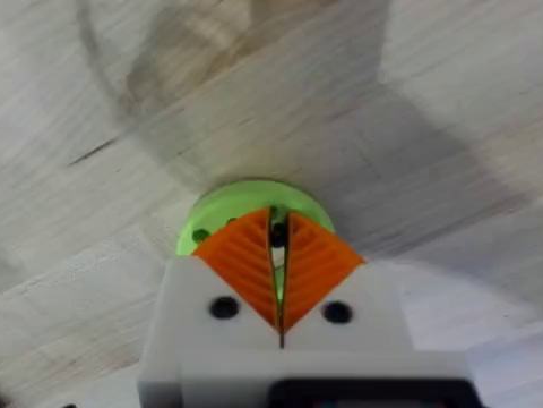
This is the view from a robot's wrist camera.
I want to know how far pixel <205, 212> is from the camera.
21.6 cm
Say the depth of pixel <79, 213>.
23.2 cm
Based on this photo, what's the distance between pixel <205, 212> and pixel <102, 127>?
6.7 cm
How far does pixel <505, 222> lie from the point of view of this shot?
22.7 cm
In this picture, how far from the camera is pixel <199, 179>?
21.9 cm
